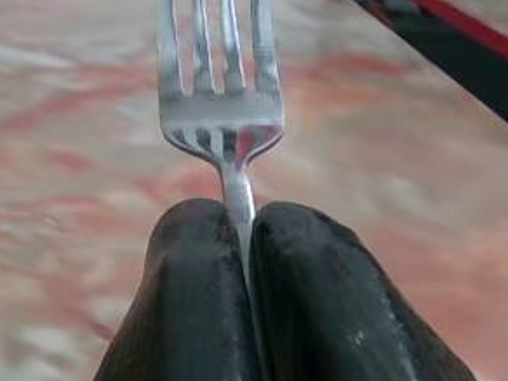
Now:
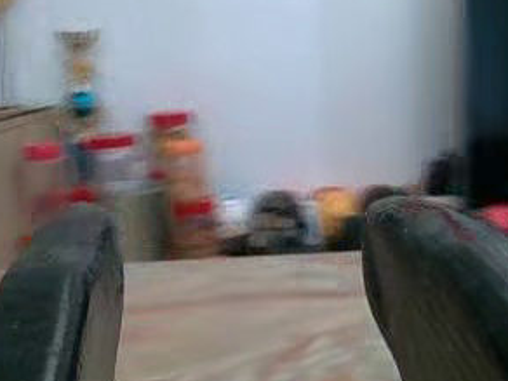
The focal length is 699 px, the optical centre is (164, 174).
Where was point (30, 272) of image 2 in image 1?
on the gripper
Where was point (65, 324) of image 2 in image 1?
on the gripper
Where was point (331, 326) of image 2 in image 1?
[216, 11]
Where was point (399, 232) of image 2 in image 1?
on the gripper
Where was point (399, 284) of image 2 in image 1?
on the gripper
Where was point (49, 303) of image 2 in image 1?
on the gripper
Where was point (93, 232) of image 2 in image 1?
on the gripper
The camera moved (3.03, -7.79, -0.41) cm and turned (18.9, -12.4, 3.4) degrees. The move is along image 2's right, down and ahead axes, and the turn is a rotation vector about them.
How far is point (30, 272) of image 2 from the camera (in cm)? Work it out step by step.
In image 1: it moves with the camera, so can't triangulate
Depth by eye ≈ 7.6 cm
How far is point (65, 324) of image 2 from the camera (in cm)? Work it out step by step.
In image 1: it moves with the camera, so can't triangulate
Depth by eye ≈ 6.8 cm
